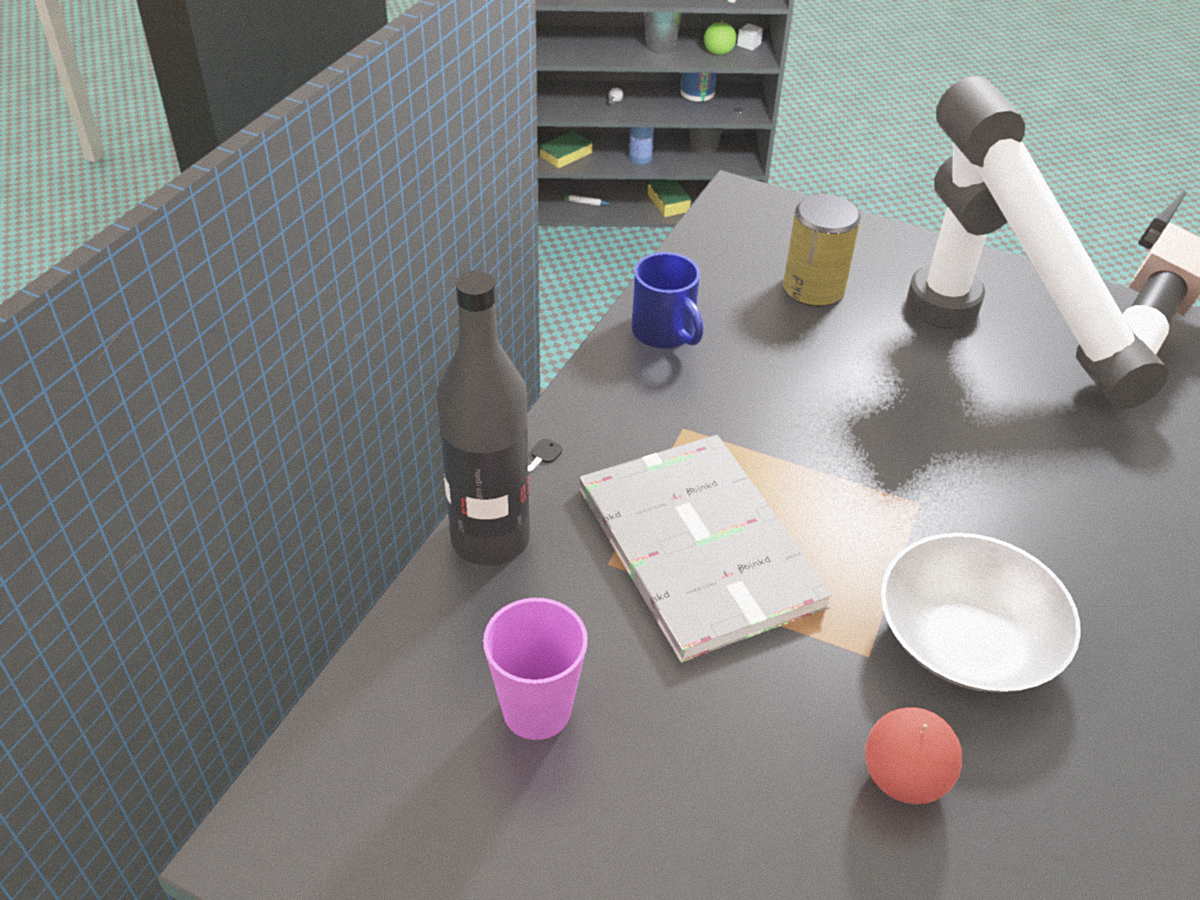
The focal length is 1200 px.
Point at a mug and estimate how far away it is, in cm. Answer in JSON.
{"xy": [664, 308], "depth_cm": 130.6}
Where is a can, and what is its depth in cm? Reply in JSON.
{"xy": [821, 249], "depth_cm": 134.5}
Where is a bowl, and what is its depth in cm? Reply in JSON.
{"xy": [980, 612], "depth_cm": 109.3}
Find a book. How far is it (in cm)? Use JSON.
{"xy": [703, 546], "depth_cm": 112.0}
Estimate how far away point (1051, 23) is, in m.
3.606
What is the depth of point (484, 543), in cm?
109.9
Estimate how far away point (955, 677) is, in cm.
103.4
